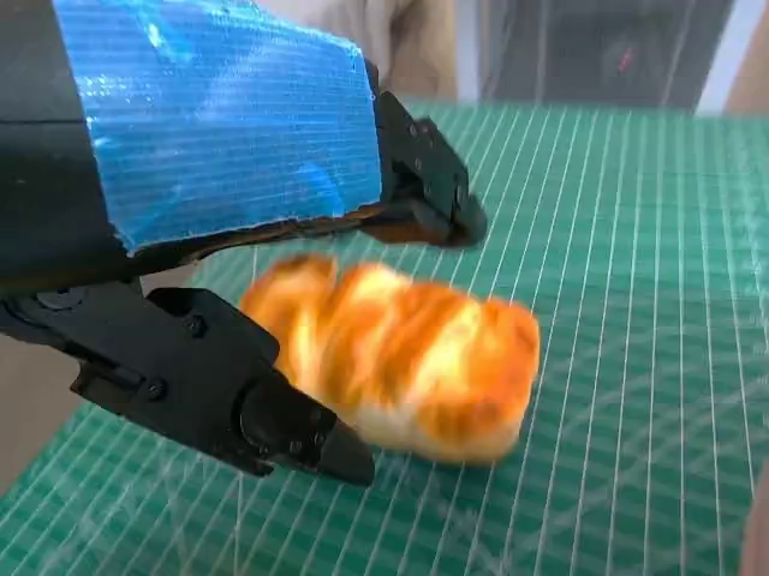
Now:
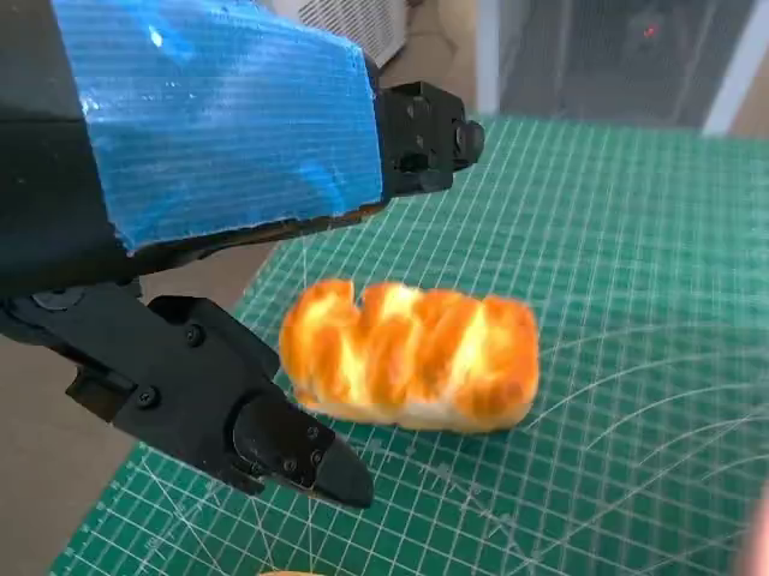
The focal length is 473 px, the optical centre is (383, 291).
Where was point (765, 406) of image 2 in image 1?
[764, 379]
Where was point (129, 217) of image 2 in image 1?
on the gripper
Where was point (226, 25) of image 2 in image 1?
on the gripper
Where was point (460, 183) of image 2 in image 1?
hidden
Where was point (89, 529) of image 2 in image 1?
out of view
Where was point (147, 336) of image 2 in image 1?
on the gripper
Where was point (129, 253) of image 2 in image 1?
on the gripper
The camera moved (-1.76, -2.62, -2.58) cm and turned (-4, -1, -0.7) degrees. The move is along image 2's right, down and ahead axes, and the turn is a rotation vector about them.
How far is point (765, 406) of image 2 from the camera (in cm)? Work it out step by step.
In image 1: (764, 379)
Lens distortion: small
Without the rotation = (764, 379) rotated by (4, 1, 0.7) degrees = (773, 351)
Shift in y = 351 - 406 = -55 px
Pixels from centre = 351 - 291 = 60 px
Depth = (focal length * move down - pixels from centre * move ahead) / shift = (473 * (-2.62) - 60 * (-2.58)) / (-55) = (-1239.26 - (-154.8)) / (-55) = -1084.46 / (-55) = 19.7 cm
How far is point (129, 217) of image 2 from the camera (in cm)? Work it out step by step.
In image 1: it moves with the camera, so can't triangulate
Depth ≈ 5.7 cm
